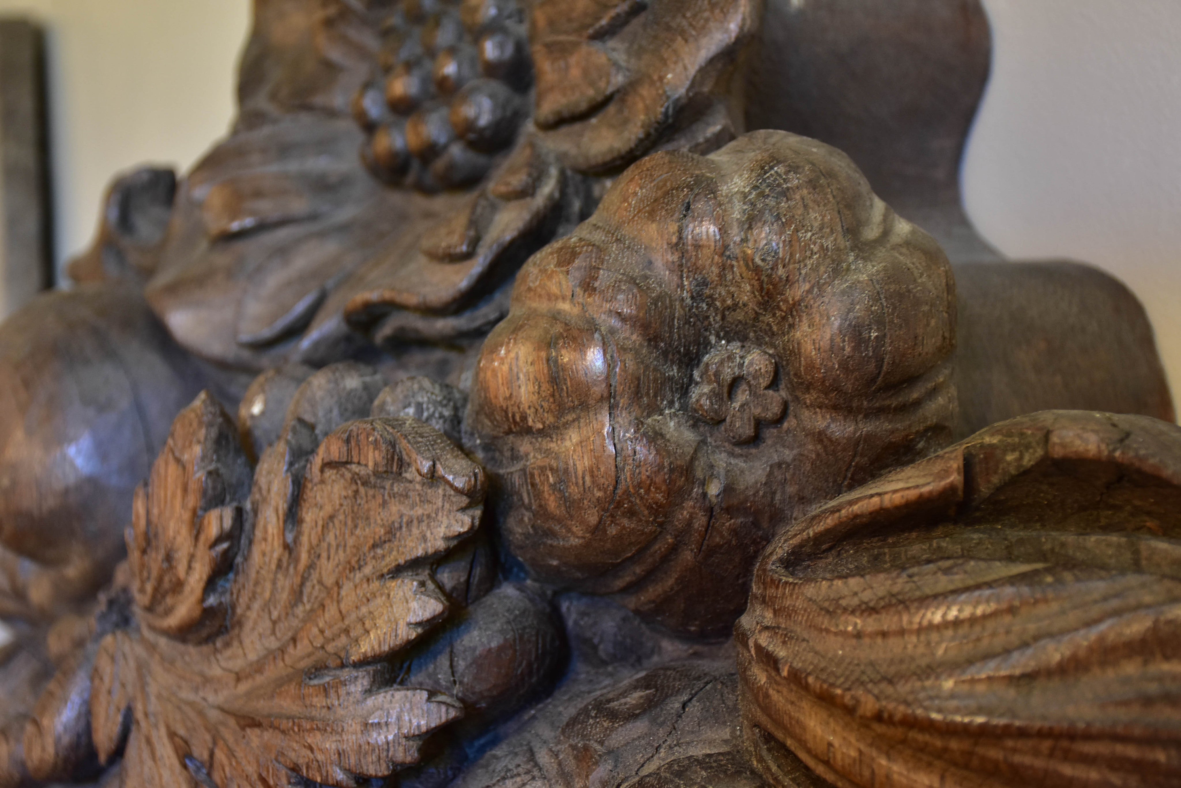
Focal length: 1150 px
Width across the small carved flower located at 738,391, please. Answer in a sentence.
The breadth of the small carved flower located at 738,391 is about 1.9 cm.
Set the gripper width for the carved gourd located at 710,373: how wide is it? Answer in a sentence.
The carved gourd located at 710,373 is roughly 10.1 cm across.
